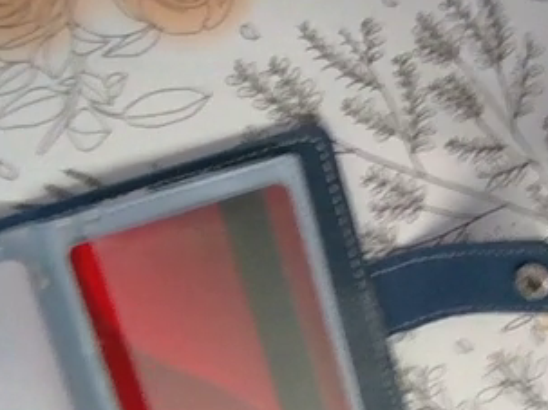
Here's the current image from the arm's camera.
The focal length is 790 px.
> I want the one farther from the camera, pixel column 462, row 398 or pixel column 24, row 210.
pixel column 462, row 398
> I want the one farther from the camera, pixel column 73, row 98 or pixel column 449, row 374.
pixel column 449, row 374
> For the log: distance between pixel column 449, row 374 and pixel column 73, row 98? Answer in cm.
12.6
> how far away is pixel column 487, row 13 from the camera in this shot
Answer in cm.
20.7
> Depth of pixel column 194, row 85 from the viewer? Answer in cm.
19.5
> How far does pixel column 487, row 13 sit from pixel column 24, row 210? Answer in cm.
12.8
